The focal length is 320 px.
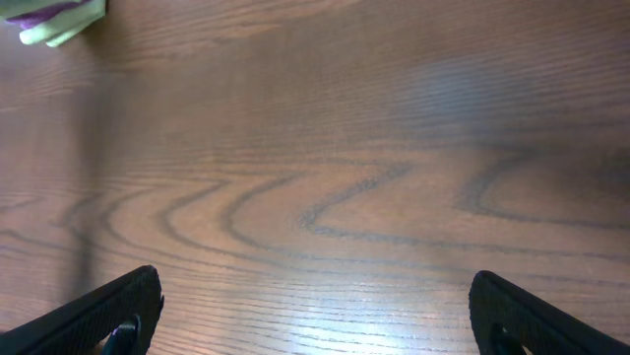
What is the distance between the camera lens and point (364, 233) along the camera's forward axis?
0.28m

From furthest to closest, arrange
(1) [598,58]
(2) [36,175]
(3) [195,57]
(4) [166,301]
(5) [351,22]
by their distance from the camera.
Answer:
(2) [36,175]
(3) [195,57]
(4) [166,301]
(5) [351,22]
(1) [598,58]

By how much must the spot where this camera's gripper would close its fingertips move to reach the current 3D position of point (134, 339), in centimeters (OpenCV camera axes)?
(-4.7, 0.8, -1.2)

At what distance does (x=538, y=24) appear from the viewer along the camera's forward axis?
9.88 inches

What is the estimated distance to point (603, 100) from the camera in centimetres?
22.3

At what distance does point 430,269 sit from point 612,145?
5.91 inches

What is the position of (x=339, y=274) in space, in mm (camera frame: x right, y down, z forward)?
(24, 86, 278)

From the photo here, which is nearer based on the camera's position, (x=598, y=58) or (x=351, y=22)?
(x=598, y=58)

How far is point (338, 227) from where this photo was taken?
0.29m

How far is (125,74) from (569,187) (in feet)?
1.81

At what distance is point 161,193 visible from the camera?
15.38 inches

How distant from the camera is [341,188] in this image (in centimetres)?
29.3

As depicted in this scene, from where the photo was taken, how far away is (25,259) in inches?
19.20

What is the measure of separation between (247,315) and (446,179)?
221 mm

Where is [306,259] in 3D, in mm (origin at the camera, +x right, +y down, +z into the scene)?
(-5, 77, 294)

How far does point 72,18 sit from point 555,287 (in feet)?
2.40

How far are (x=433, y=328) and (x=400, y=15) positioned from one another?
0.908ft

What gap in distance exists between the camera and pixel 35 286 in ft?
1.52

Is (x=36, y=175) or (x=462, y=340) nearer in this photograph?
(x=462, y=340)

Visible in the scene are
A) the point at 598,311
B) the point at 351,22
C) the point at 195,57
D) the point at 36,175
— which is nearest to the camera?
the point at 598,311

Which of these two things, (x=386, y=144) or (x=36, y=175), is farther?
(x=36, y=175)

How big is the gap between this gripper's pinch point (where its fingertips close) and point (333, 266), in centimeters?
19.3

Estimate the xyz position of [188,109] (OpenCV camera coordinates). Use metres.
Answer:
(-0.156, -0.084, 0.402)

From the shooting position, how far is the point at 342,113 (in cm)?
30.9

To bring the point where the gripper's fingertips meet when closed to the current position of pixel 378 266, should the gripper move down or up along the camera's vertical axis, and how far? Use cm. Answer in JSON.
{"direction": "down", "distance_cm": 4.0}

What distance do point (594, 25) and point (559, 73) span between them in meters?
0.04

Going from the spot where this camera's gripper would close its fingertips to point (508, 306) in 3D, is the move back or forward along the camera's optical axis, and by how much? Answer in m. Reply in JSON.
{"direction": "back", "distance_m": 0.019}
